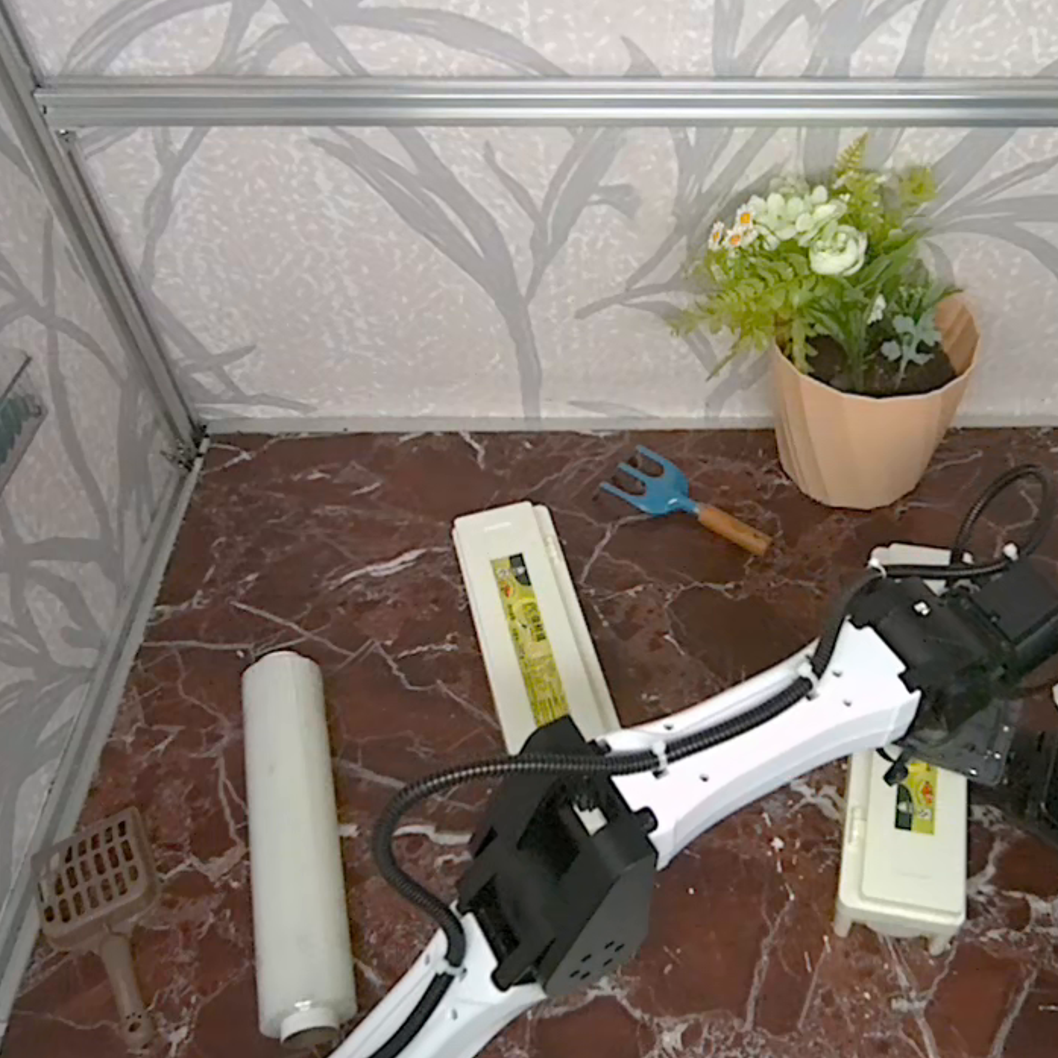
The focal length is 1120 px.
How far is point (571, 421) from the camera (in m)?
1.263
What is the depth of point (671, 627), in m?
1.062
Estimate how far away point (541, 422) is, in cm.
127.0
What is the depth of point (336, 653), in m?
1.049
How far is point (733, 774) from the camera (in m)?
0.572
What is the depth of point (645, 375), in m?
1.226
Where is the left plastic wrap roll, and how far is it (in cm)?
(296, 838), 88.3 cm
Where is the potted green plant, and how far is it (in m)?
(873, 378), 1.111 m
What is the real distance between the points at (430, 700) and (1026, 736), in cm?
51.6
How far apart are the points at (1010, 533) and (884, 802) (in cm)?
39.3
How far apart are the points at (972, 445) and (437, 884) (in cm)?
71.0
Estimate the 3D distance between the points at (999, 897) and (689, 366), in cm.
61.7
